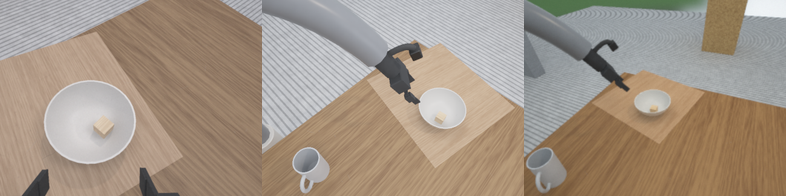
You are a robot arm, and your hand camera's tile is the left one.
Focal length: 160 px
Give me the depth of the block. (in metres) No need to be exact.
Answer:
0.30 m.
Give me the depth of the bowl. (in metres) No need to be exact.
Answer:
0.33 m.
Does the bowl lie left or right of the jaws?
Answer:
Left.
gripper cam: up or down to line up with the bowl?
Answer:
Up.
